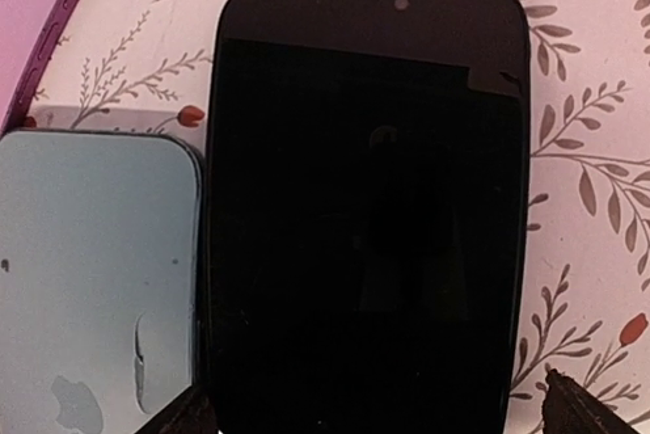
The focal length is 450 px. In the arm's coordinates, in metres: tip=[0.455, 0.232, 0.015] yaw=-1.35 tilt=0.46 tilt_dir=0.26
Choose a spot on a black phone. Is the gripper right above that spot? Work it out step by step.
Black phone: pixel (367, 150)
Spot straight below the gripper: (380, 409)
Offset right in the image ≈ -0.001 m
Offset up in the image ≈ 0.059 m
Image right, in the arm's axes = (cos(yaw), sin(yaw)) = (cos(-1.35), sin(-1.35)) = (0.219, -0.976)
Image up, in the arm's axes = (-sin(yaw), cos(yaw)) = (0.976, 0.219)
Move = offset right · image right + offset up · image up = -0.001 · (0.219, -0.976) + 0.059 · (0.976, 0.219) = (0.057, 0.014) m
New position = tip + move = (0.455, 0.232) + (0.057, 0.014) = (0.512, 0.246) m
Length of the move = √(0.057² + 0.014²) = 0.059 m
Lined up (within 0.02 m)? 0.059 ≥ 0.02, so no
